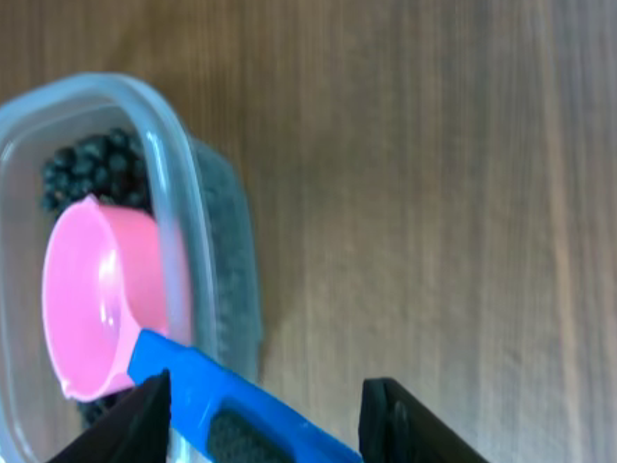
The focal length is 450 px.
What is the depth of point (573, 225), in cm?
14.9
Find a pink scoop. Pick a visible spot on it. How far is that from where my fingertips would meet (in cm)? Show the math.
Where the fingertips would meet: pixel (271, 398), depth ≈ 9.5 cm
Pink scoop: pixel (102, 274), depth ≈ 18.7 cm
Forward = object depth - fingertip depth = 18.7 - 9.5 = 9.2 cm
Right of the fingertips ≈ -7.0 cm
Down from the fingertips ≈ -1.8 cm
Distance = √(forward² + right² + down²) = √(9.2² + (-7.0)² + (-1.8)²) = 11.7 cm
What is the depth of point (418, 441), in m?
0.068
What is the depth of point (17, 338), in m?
0.198
